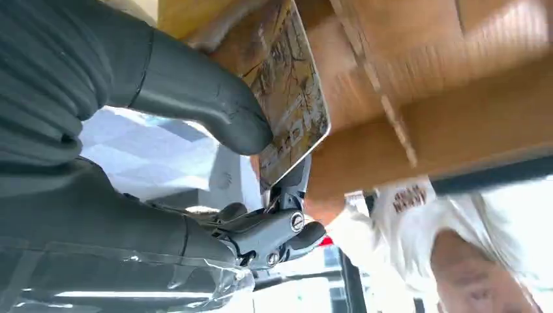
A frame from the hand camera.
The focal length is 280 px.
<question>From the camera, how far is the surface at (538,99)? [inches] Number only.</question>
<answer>7.6</answer>
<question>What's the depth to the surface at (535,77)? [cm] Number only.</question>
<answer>19.6</answer>
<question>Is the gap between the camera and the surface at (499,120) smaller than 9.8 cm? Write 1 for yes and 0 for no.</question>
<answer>0</answer>
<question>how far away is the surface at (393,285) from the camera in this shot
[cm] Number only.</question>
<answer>70.4</answer>
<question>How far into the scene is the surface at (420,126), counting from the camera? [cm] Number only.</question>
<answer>22.2</answer>
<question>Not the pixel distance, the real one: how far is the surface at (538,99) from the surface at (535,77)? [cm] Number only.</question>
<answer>1.7</answer>
